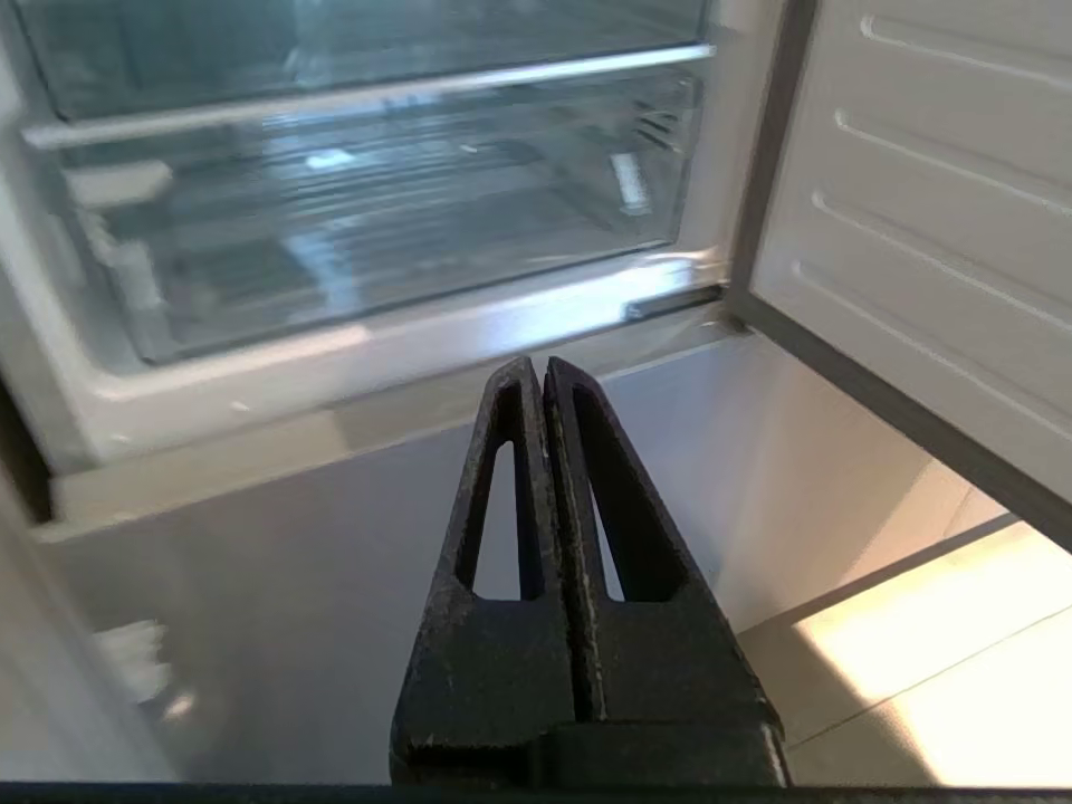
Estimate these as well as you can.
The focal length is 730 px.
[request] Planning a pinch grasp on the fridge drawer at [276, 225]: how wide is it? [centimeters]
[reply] about 14.9 cm
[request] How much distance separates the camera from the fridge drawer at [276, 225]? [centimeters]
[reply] about 48.7 cm
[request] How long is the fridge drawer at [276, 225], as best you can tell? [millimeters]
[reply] about 452 mm
